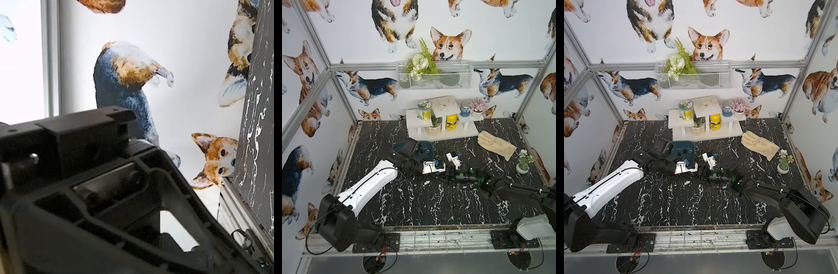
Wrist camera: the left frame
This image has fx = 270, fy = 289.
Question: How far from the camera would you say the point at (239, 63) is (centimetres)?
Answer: 61.7 cm

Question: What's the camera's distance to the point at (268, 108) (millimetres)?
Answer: 434 mm

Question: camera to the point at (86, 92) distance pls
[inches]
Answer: 25.9 in

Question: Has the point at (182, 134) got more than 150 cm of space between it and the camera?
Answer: Nope

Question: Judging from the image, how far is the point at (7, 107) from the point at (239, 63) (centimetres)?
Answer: 53.2 cm

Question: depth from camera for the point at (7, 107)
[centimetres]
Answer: 68.3 cm

